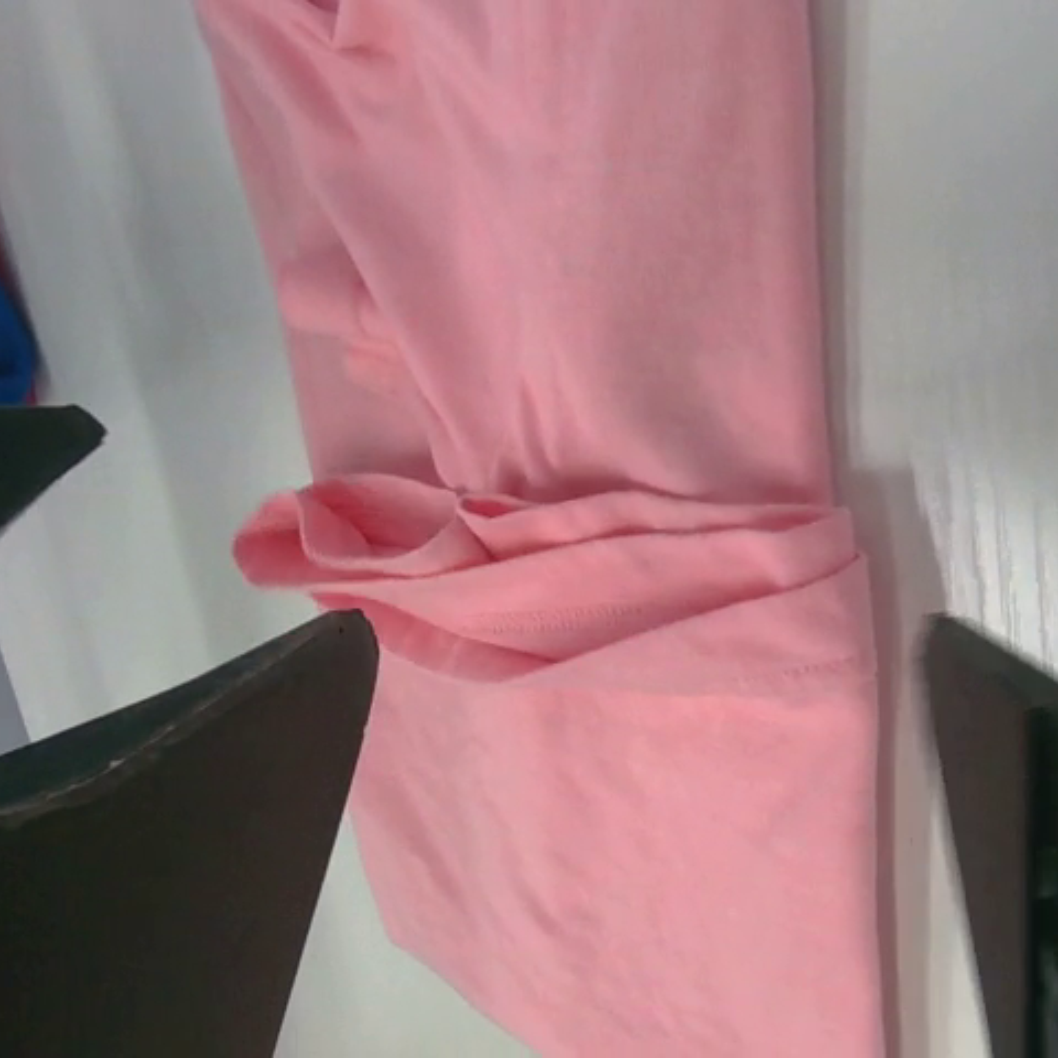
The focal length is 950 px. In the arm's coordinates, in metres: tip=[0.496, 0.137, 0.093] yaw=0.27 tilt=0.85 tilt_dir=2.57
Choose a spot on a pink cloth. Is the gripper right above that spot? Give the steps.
Pink cloth: at (530, 164)
Going straight down, the gripper lands at: (830, 542)
Gap right in the image ≈ -0.080 m
Gap up in the image ≈ 0.078 m
Image right, in the arm's axes = (cos(yaw), sin(yaw)) = (cos(0.27), sin(0.27)) = (0.964, 0.267)
Image up, in the arm's axes = (-sin(yaw), cos(yaw)) = (-0.267, 0.964)
Move = gap right · image right + gap up · image up = -0.080 · (0.964, 0.267) + 0.078 · (-0.267, 0.964) = (-0.098, 0.054) m
New position = tip + move = (0.496, 0.137) + (-0.098, 0.054) = (0.398, 0.191) m
Length of the move = √((-0.098)² + 0.054²) = 0.112 m
Lined up (within 0.02 m)? 0.112 ≥ 0.02, so no
